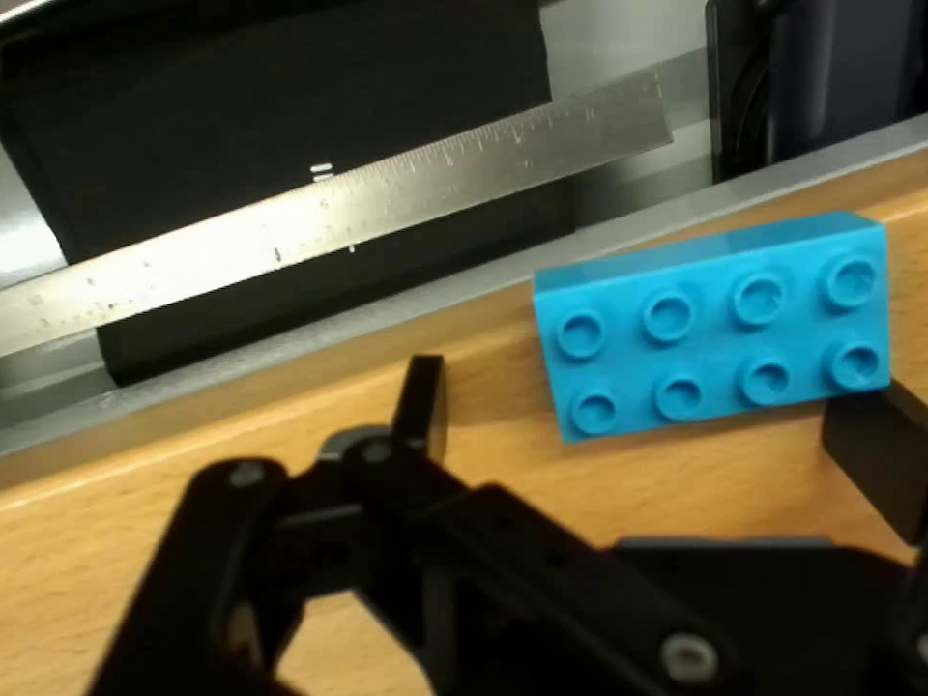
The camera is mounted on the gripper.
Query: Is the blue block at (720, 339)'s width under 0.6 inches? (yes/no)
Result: no
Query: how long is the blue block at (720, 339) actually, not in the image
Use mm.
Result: It comes to about 64 millimetres.
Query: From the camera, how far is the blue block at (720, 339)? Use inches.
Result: It's 5.3 inches away.
